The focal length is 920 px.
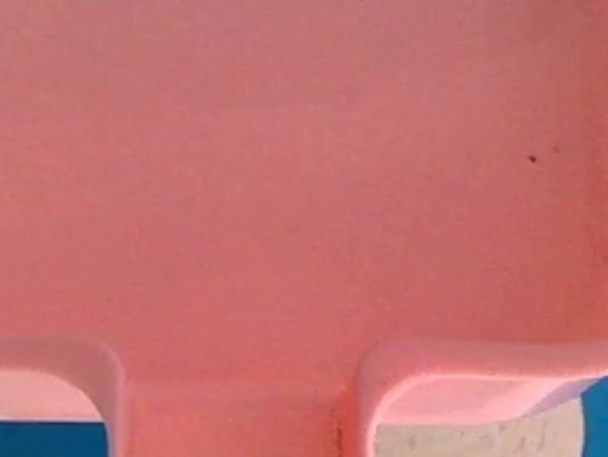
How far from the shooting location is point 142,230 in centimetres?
13.9

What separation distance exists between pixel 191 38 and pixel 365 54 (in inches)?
1.15

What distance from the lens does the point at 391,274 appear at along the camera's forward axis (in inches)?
5.59

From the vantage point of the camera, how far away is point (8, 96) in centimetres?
14.4

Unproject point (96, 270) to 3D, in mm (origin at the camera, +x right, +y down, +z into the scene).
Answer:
(-31, 6, 136)

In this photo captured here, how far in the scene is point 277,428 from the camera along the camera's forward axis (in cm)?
8.9

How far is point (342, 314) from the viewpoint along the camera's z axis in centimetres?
13.9

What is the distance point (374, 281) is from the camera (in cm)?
14.1

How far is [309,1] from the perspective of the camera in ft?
0.519

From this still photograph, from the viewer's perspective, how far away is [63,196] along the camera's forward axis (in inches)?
5.50

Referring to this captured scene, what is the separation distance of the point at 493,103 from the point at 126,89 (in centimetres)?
6.0

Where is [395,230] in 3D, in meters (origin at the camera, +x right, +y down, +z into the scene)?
(0.014, 0.001, 0.145)

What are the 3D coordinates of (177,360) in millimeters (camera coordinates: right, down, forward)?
(-19, 19, 132)

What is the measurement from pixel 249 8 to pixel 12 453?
0.561m

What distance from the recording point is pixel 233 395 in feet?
0.294

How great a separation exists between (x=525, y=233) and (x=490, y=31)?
37mm

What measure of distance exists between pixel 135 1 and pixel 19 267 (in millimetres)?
50

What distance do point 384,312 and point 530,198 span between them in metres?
0.030
